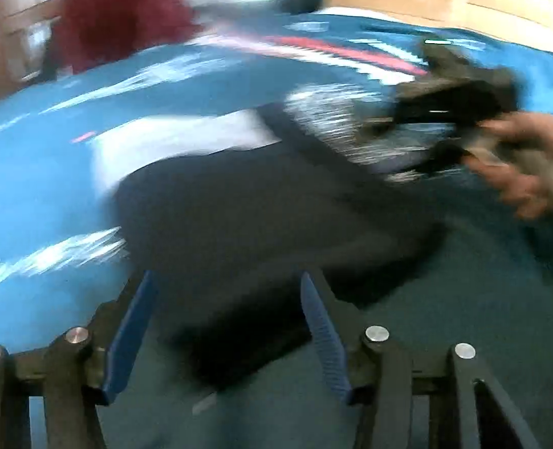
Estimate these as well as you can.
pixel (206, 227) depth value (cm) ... 23.9
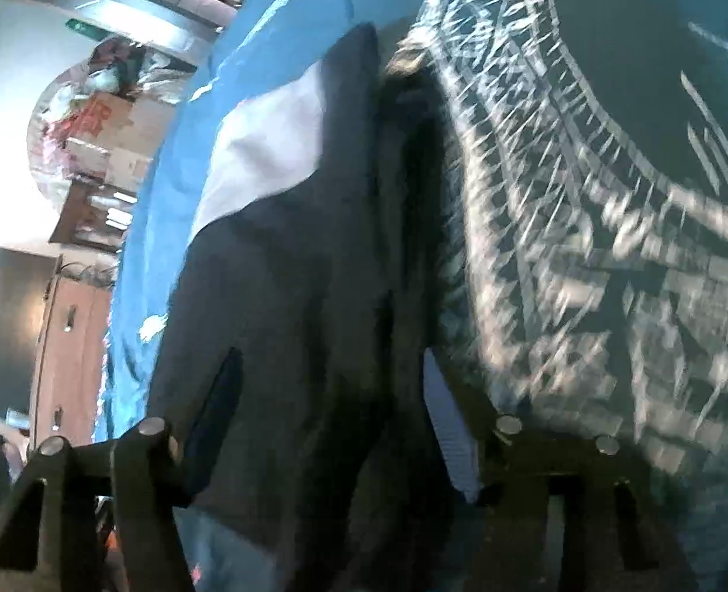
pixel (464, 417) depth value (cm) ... 7.5
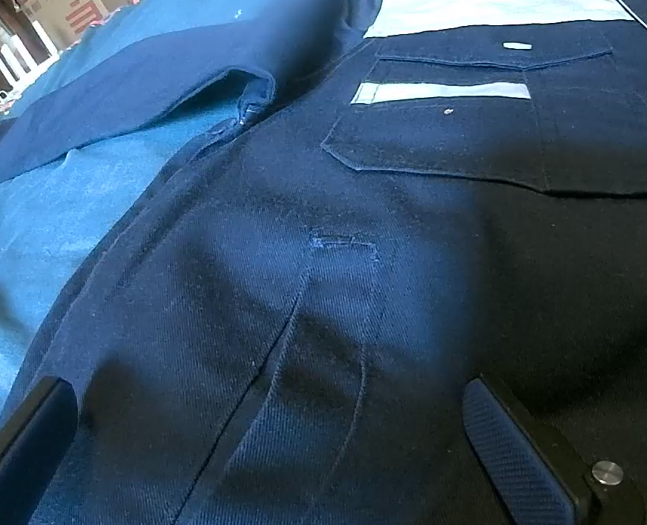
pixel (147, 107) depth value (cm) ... 26.8
